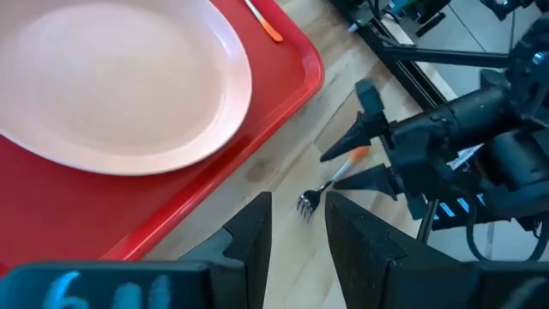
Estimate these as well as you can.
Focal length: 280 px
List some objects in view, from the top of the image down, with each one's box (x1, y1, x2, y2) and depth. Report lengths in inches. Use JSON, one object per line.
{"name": "red tray", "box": [0, 0, 323, 275], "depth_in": 8.6}
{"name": "pink plate", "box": [0, 0, 251, 175], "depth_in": 10.7}
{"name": "orange handled utensil", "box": [244, 0, 283, 42], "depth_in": 16.9}

